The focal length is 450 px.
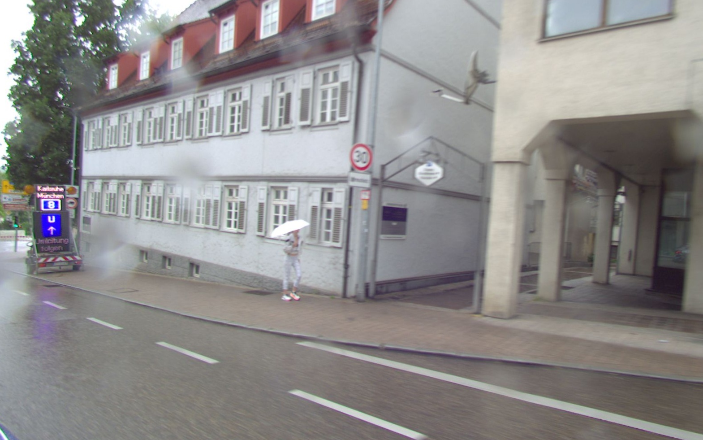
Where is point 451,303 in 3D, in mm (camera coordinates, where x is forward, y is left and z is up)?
(13303, -3014, -2442)

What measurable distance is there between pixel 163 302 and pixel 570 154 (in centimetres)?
1010

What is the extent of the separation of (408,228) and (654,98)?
6.29 m

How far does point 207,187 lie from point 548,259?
10.4 m

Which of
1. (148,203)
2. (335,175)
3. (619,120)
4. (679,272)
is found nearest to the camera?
(619,120)

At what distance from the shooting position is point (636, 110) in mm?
6708

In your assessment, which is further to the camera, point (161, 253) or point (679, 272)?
point (161, 253)

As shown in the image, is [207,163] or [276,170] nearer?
[276,170]

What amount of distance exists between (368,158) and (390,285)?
127 inches

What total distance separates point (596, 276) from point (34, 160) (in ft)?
97.1

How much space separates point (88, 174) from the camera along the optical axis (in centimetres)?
2228

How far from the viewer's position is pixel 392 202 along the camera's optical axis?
36.3 feet

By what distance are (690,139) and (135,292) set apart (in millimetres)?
13713

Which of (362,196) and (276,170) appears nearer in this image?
(362,196)

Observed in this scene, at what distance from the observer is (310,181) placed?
11.4 m

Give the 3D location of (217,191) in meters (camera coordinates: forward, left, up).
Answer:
(14.27, 4.22, 0.86)

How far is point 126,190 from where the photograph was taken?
1912cm

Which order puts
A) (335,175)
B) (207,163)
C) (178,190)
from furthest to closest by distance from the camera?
(178,190)
(207,163)
(335,175)

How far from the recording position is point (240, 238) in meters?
13.5

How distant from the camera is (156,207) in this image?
17.3m

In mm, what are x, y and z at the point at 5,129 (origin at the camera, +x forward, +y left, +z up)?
(26792, 20210, 5121)

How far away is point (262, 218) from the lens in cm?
1273

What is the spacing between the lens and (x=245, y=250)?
13.3 meters
